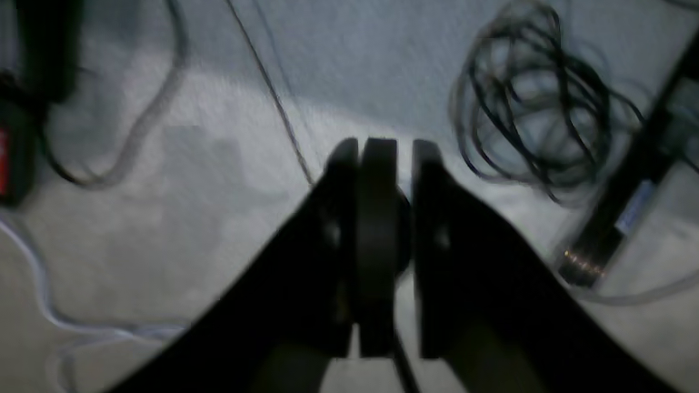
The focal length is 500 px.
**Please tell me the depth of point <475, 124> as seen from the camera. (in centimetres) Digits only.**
31.2

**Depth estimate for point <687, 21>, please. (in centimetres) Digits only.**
30.5

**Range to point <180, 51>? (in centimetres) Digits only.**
28.4

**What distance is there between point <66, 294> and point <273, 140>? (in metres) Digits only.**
0.167

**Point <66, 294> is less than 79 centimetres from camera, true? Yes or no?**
yes

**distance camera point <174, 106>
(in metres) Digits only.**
0.296

